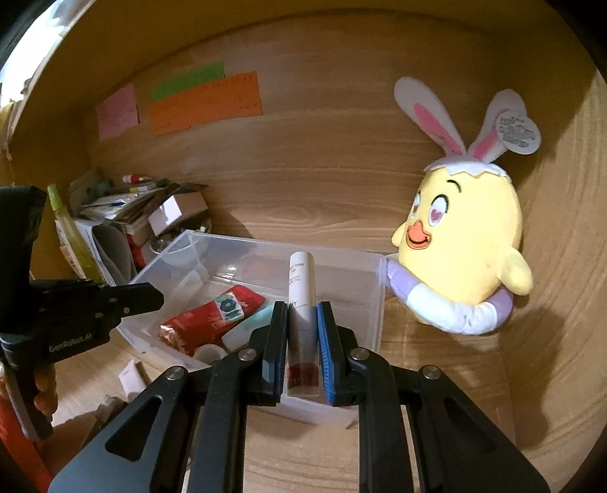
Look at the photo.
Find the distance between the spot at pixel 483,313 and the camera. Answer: 14.6 cm
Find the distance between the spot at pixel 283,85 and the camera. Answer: 23.9 cm
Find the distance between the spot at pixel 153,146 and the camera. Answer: 32.1 cm
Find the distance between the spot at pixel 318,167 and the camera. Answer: 29.6 cm
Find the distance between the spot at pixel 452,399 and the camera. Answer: 4.8 cm
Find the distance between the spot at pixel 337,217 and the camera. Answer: 33.1 cm
